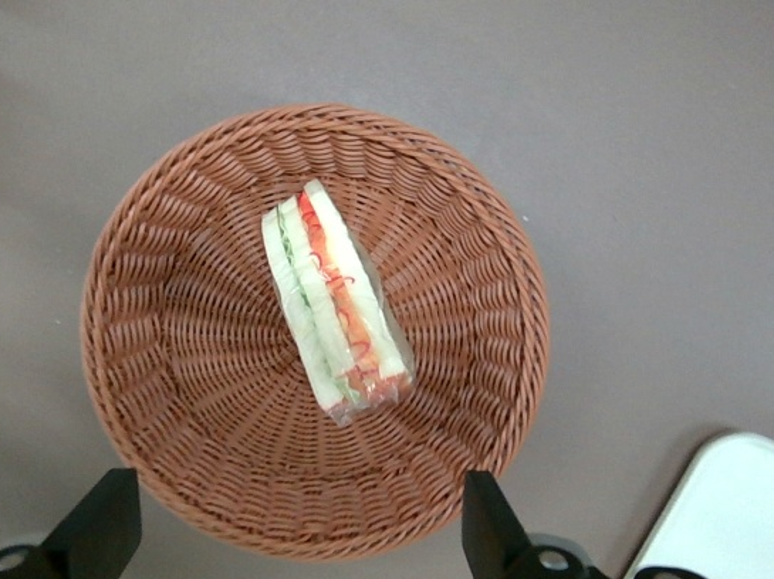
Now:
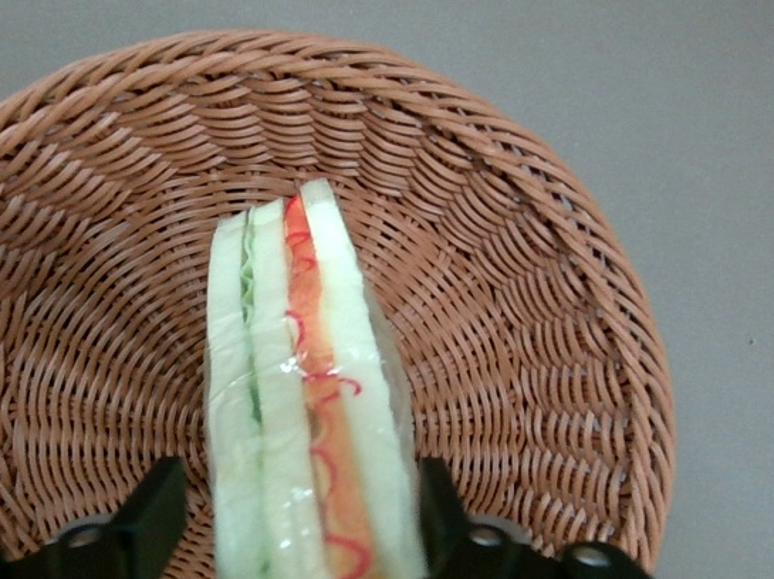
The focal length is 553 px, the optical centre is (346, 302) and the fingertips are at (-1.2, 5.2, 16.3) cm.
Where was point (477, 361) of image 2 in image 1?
[432, 266]
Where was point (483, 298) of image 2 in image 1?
[428, 227]
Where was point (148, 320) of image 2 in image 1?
[234, 281]
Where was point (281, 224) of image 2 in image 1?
[298, 209]
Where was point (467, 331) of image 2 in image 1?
[422, 249]
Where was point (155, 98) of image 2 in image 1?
[215, 158]
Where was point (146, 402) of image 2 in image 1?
[243, 329]
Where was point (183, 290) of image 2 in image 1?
[250, 260]
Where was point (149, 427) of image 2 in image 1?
[248, 344]
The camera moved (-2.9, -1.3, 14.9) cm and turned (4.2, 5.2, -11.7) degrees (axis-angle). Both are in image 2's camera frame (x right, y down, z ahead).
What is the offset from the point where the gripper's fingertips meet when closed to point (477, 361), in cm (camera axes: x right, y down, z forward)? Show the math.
Match in image 1: (432, 266)
Lens distortion: small
With the camera's turn undone = (432, 266) rotated by (-4.2, -5.2, 11.7) degrees = (383, 319)
Shift in x = 383 - 477 = -94 px
Pixels from centre = 383 - 346 = 37 px
Depth = (focal length * move right - pixels from centre * move ahead) / shift = (553 * (-2.9) - 37 * 14.9) / (-94) = (-1603.7 - 551.3) / (-94) = -2155 / (-94) = 22.9 cm
Right of the camera = (x - centre x) * depth / focal length = (477 - 346) * 22.9 / 553 = 5.4 cm
Down from the camera = (y - centre y) * depth / focal length = (361 - 302) * 22.9 / 553 = 2.4 cm
Offset = (right, down, depth) - fingertips = (5.4, 2.4, 22.9) - (-1.2, 5.2, 16.3) = (6.6, -2.8, 6.6) cm
Is that point where the fingertips would close? no
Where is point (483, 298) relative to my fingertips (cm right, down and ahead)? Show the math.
Match in image 1: (428, 227)
Lens distortion: small
With the camera's turn undone = (428, 227) rotated by (-4.2, -5.2, 11.7) degrees = (386, 281)
Shift in x = 386 - 483 = -97 px
Pixels from centre = 386 - 346 = 40 px
Depth = (focal length * move right - pixels from centre * move ahead) / shift = (553 * (-2.9) - 40 * 14.9) / (-97) = (-1603.7 - 596) / (-97) = -2199.7 / (-97) = 22.7 cm
Right of the camera = (x - centre x) * depth / focal length = (483 - 346) * 22.7 / 553 = 5.6 cm
Down from the camera = (y - centre y) * depth / focal length = (298 - 302) * 22.7 / 553 = -0.2 cm
Offset = (right, down, depth) - fingertips = (5.6, -0.2, 22.7) - (-1.2, 5.2, 16.3) = (6.8, -5.4, 6.4) cm
Is that point where the fingertips would close? no
